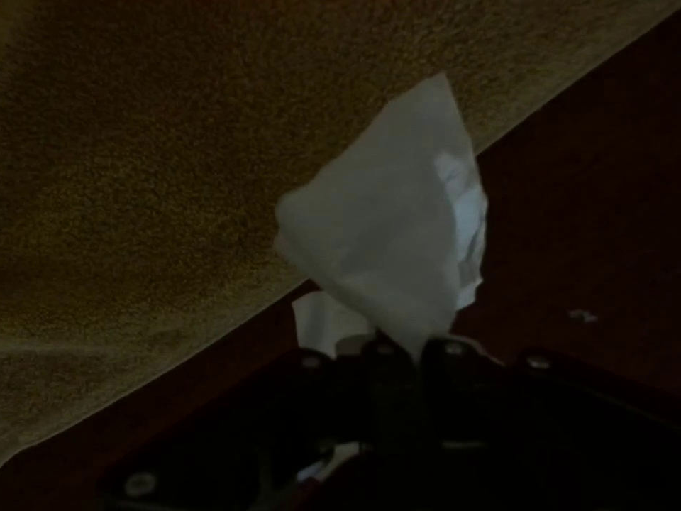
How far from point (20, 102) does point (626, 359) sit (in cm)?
27.0

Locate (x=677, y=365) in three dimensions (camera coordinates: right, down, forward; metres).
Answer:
(0.134, 0.044, 0.219)

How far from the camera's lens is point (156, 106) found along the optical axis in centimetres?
20.5

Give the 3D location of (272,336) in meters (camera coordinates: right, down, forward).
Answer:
(-0.031, 0.037, 0.235)

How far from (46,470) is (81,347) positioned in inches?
3.49

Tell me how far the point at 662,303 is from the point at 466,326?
0.244 ft

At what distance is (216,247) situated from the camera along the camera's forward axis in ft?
0.716

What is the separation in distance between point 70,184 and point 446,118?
16.1cm

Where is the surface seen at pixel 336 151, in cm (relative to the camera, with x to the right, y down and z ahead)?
(-0.2, -4.1, 20.6)

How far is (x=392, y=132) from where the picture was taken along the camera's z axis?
139 mm

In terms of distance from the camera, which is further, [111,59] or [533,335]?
[533,335]

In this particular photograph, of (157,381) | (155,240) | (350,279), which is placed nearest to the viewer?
(350,279)

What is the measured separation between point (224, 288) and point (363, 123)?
9.0 centimetres

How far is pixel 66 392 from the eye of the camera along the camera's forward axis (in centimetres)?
24.6

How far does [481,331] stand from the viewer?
224 millimetres

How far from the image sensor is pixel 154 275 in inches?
8.74

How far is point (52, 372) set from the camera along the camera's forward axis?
0.798ft

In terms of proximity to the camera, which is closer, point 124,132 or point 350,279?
point 350,279

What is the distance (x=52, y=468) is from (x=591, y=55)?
312 mm

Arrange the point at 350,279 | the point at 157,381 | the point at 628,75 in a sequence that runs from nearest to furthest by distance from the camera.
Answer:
the point at 350,279 < the point at 628,75 < the point at 157,381

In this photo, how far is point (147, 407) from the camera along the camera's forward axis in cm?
25.0

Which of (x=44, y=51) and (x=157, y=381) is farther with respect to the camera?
(x=157, y=381)

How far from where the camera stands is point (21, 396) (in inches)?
9.80
